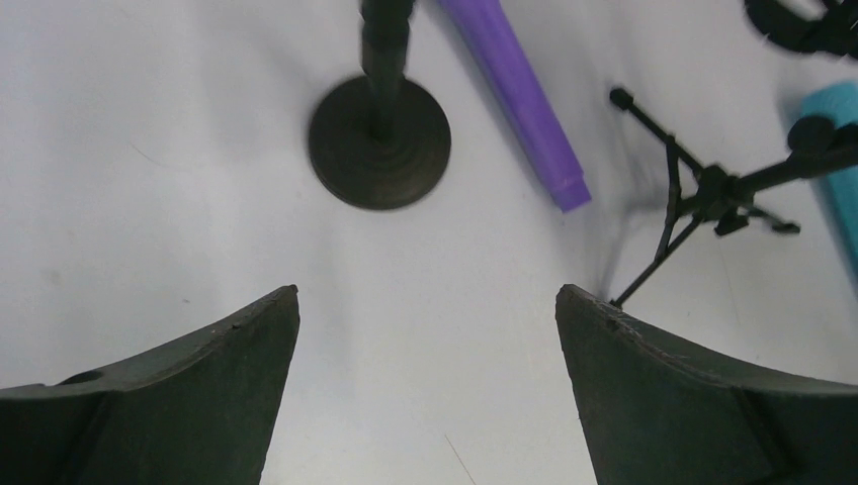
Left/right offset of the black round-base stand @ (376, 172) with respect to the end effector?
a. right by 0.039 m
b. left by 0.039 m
b
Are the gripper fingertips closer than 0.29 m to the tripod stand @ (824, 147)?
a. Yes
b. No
a
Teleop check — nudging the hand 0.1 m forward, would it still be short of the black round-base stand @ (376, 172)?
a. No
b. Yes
b
